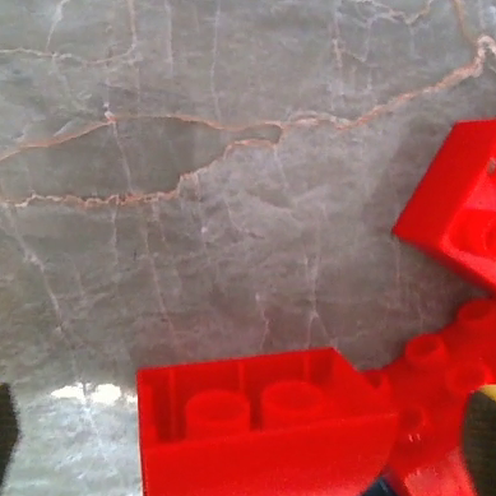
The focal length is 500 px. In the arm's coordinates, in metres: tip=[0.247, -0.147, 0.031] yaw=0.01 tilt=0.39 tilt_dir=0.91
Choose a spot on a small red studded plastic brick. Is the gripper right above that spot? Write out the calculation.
Small red studded plastic brick: at (214, 407)
Where the gripper would land: (239, 408)
Error right in the image ~ -0.005 m
Error up in the image ~ 0.000 m
Image right, in the arm's axes = (cos(yaw), sin(yaw)) = (cos(0.01), sin(0.01)) = (1.000, 0.010)
Image up, in the arm's axes = (-sin(yaw), cos(yaw)) = (-0.010, 1.000)
Move = error right * image right + error up * image up = -0.005 * (1.000, 0.010) + 0.000 * (-0.010, 1.000) = (-0.005, 0.000) m
Goal = tip + move = (0.247, -0.147) + (-0.005, 0.000) = (0.242, -0.147) m
Distance to move = sqrt((-0.005)**2 + 0.000**2) = 0.005 m
Lined up (within 0.02 m)? 0.005 < 0.02, so yes
